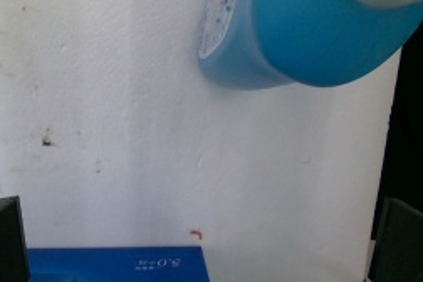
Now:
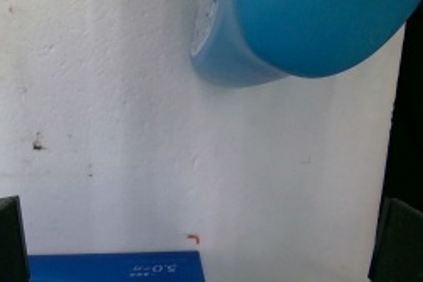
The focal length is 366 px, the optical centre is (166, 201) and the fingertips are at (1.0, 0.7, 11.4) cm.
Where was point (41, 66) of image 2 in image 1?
[52, 64]
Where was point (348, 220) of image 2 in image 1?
[345, 219]
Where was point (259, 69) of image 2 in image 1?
[269, 76]
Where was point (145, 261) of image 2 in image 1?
[149, 255]
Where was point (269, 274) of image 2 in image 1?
[269, 269]
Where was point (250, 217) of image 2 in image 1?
[252, 214]
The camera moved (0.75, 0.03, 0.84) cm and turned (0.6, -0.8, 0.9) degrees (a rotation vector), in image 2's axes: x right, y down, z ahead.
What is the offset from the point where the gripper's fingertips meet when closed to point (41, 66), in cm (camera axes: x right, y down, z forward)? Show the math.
Match in image 1: (52, 64)
Lens distortion: small
Without the rotation = (52, 64) rotated by (-0.6, 0.8, -0.9) degrees = (56, 71)
Disparity in x = 56 - 41 = 15 px
Pixels from centre = 56 - 166 = -110 px
Depth = (focal length × move right - pixels from centre × move ahead) / disparity = (366 × 0.75 - (-110) × 0.84) / 15 = (274.5 - (-92.4)) / 15 = 366.9 / 15 = 24.5 cm
Right of the camera = (x - centre x) × depth / focal length = (41 - 166) × 24.5 / 366 = -8.4 cm
Down from the camera = (y - centre y) × depth / focal length = (66 - 201) × 24.5 / 366 = -9.0 cm
From the fingertips = (right, down, depth) - fingertips = (-8.4, -9.0, 24.5) - (1.0, 0.7, 11.4) = (-9.4, -9.7, 13.1) cm
Would the fingertips close on that exact spot? no
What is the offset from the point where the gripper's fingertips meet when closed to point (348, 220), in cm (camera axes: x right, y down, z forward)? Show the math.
Match in image 1: (345, 219)
Lens distortion: small
Without the rotation = (345, 219) rotated by (-0.6, 0.8, -0.9) degrees = (352, 220)
Disparity in x = 352 - 348 = 4 px, too small to triangulate
Depth ≈ 28.6 cm
Right of the camera = (x - centre x) × depth / focal length = (348 - 166) × 28.6 / 366 = 14.2 cm
Down from the camera = (y - centre y) × depth / focal length = (220 - 201) × 28.6 / 366 = 1.5 cm
From the fingertips = (right, down, depth) - fingertips = (14.2, 1.5, 28.6) - (1.0, 0.7, 11.4) = (13.2, 0.8, 17.2) cm
Would the fingertips close on that exact spot? no
